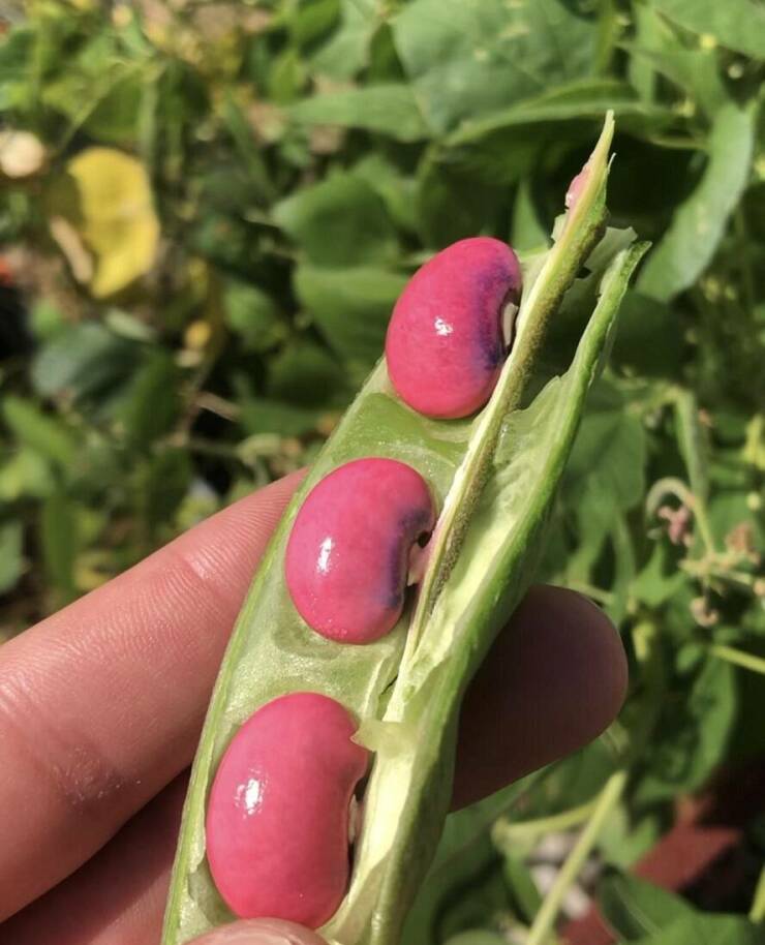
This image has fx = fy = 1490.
Query: Grasp planning: width of the yellow leaf at 106,217, in cm? Leave out the unit.
Result: 3.9
Query: For the yellow leaf at 106,217 and the green leaf at 702,210, whose distance to the camera is larger?
Result: yellow leaf
Query: Estimate the real-world distance between the yellow leaf at 106,217 and the green leaf at 702,210. In cm, please. Leave out the unit.
Result: 25.9
